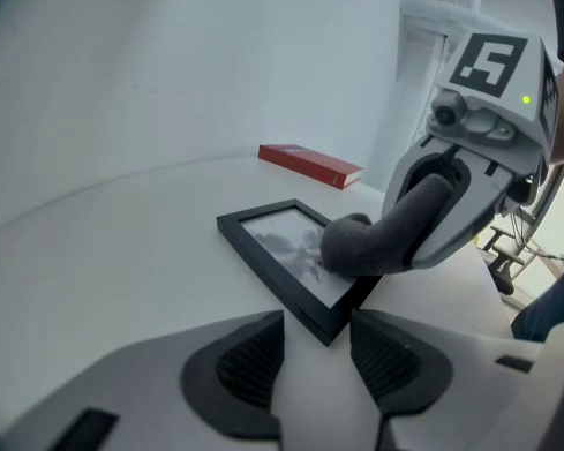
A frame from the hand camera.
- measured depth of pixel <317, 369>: 8.3cm
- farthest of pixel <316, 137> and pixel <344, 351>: pixel <316, 137>
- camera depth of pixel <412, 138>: 104.6cm
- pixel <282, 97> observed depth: 44.0cm
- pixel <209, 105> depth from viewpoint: 32.1cm
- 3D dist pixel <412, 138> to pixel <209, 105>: 144.1cm
